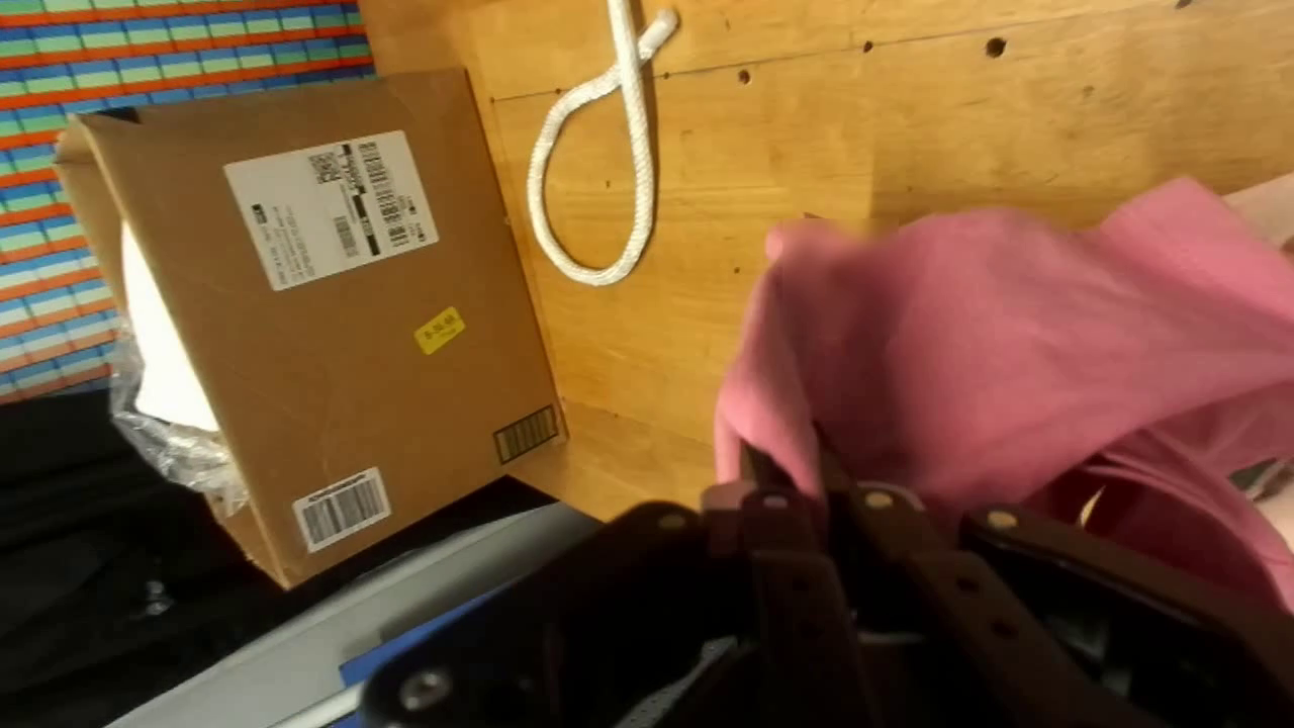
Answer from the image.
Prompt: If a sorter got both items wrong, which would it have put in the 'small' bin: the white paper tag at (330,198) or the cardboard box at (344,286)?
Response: the cardboard box

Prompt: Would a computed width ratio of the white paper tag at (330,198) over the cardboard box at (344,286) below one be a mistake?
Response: no

